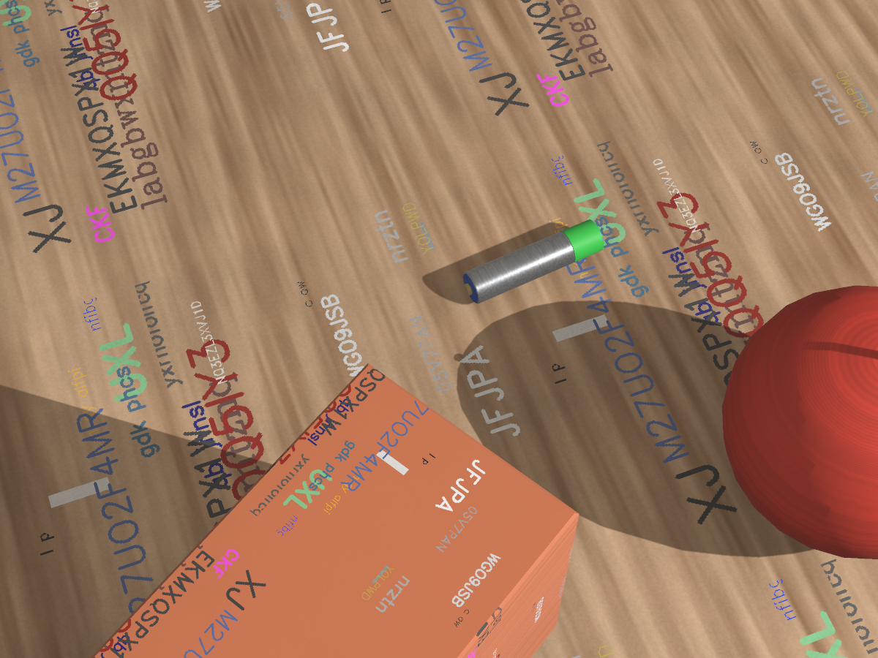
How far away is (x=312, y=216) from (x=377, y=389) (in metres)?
0.13

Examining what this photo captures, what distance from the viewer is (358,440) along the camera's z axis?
346 millimetres

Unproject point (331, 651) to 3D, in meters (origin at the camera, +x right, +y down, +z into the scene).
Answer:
(-0.023, 0.069, 0.321)

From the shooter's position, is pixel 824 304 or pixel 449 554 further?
pixel 824 304

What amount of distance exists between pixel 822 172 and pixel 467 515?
0.21m

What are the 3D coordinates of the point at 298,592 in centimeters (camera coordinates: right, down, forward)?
(-3.1, 5.8, 32.7)

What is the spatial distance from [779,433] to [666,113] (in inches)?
6.07

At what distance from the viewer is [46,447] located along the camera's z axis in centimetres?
43.2

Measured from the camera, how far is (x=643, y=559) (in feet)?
1.36

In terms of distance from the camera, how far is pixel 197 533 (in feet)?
1.37

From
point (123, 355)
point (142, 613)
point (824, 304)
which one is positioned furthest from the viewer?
point (123, 355)

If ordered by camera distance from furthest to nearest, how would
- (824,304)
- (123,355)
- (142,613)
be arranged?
(123,355), (824,304), (142,613)

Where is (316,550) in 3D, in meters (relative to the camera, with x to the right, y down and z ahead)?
(-0.027, 0.049, 0.332)

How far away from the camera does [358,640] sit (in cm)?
32.2

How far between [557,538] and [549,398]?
0.11 m

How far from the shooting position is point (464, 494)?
339mm

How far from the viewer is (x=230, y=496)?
0.42m

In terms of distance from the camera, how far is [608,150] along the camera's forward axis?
0.49 m

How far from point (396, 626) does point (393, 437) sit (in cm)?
4.6

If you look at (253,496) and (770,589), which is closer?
(253,496)

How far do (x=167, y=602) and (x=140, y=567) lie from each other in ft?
0.30

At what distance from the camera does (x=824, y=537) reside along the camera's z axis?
1.252ft
